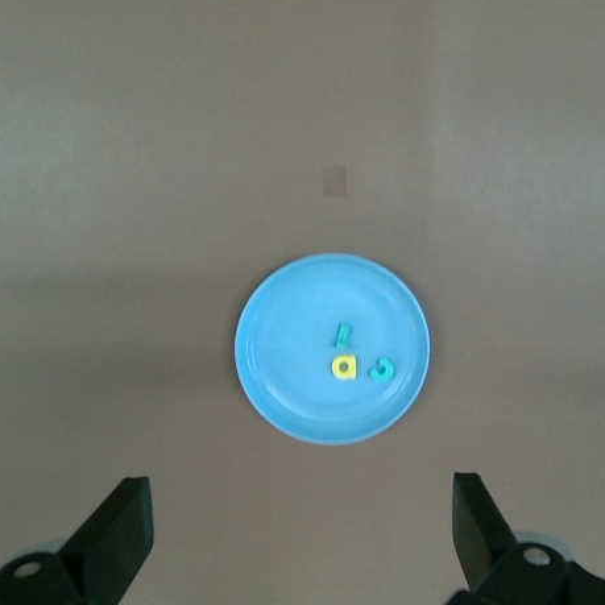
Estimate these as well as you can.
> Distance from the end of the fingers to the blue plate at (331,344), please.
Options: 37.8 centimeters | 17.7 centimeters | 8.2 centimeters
37.8 centimeters
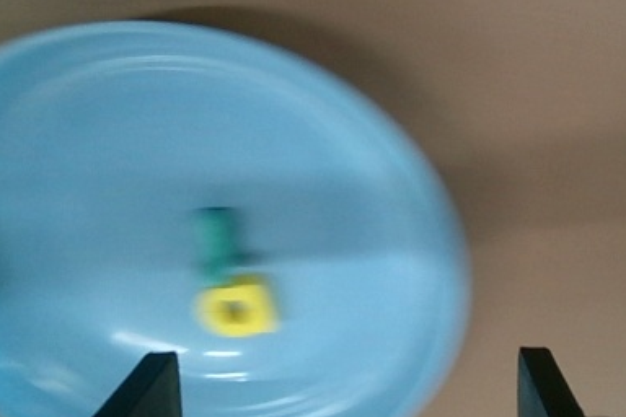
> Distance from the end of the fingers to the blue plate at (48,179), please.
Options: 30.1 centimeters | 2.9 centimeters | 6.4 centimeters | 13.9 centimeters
13.9 centimeters
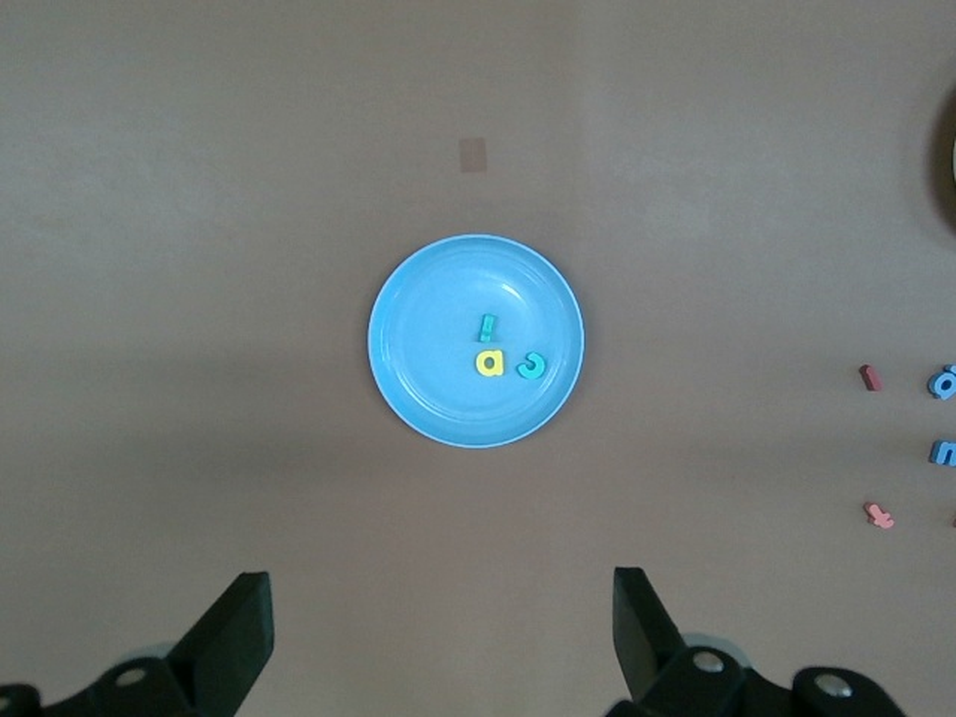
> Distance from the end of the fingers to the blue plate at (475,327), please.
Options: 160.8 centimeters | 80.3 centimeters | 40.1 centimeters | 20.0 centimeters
40.1 centimeters
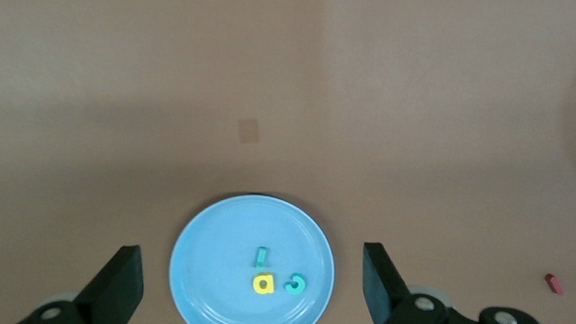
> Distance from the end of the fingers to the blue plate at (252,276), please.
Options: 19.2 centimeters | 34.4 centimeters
34.4 centimeters
